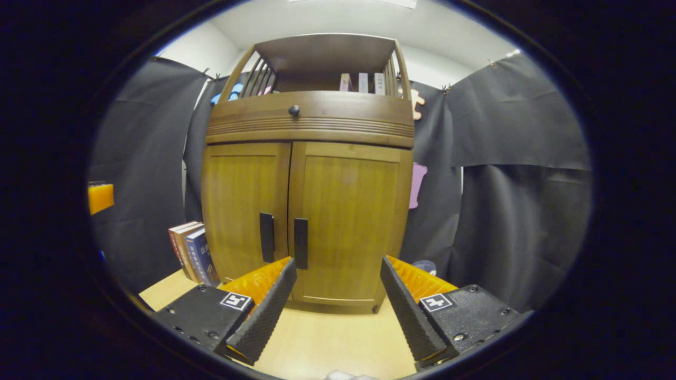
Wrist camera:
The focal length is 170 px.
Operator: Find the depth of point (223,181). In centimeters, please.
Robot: Depth: 37.3 cm.
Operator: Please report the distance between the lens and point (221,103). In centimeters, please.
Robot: Around 33.3 cm.
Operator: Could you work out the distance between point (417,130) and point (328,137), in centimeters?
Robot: Straight line: 81.1 cm.
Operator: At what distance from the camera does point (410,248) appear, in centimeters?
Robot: Somewhere near 94.3 cm.
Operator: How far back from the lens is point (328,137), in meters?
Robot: That's 0.355 m.
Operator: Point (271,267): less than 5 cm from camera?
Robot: nope
